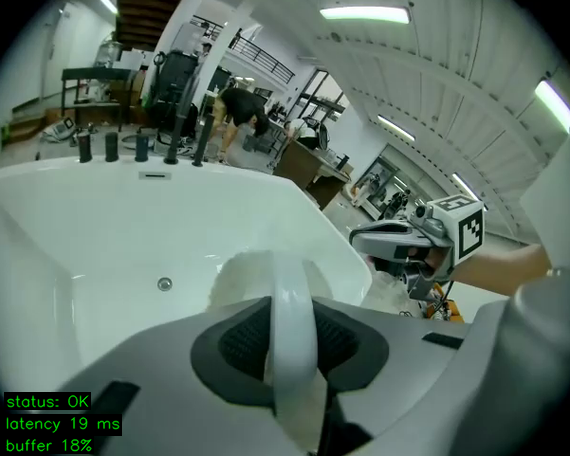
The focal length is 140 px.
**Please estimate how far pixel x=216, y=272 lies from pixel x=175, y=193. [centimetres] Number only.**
43.0

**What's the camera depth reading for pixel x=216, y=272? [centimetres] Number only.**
67.7

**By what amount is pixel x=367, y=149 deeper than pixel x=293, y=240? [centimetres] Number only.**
378.0

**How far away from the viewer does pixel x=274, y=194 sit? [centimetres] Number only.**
75.6

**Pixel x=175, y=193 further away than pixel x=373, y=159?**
no

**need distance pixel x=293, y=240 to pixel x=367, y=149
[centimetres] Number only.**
572.1

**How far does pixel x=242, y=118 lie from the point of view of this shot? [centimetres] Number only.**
136.6

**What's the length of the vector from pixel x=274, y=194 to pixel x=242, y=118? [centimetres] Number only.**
131.0

